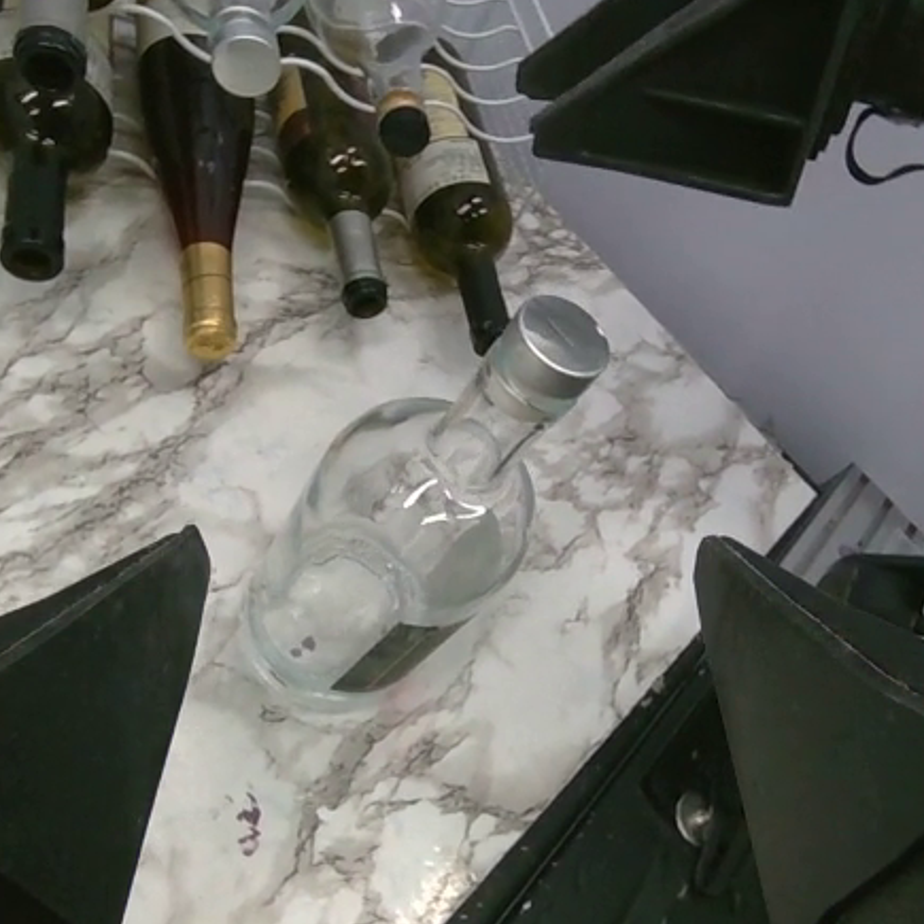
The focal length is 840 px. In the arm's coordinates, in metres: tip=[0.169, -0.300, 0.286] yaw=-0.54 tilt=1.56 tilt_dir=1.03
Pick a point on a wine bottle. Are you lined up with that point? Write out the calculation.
Wine bottle: pixel (52, 137)
Spot straight below the gripper: (164, 876)
Offset right in the picture ≈ -0.153 m
Offset up in the picture ≈ 0.334 m
Picture right, in the arm's axes = (cos(yaw), sin(yaw)) = (cos(-0.54), sin(-0.54)) = (0.858, -0.514)
Picture up, in the arm's axes = (-sin(yaw), cos(yaw)) = (0.514, 0.858)
Move = offset right · picture right + offset up · picture up = -0.153 · (0.858, -0.514) + 0.334 · (0.514, 0.858) = (0.040, 0.365) m
New position = tip + move = (0.169, -0.300) + (0.040, 0.365) = (0.209, 0.065) m
Length of the move = √(0.040² + 0.365²) = 0.367 m
Lined up (within 0.02 m)? 0.367 ≥ 0.02, so no
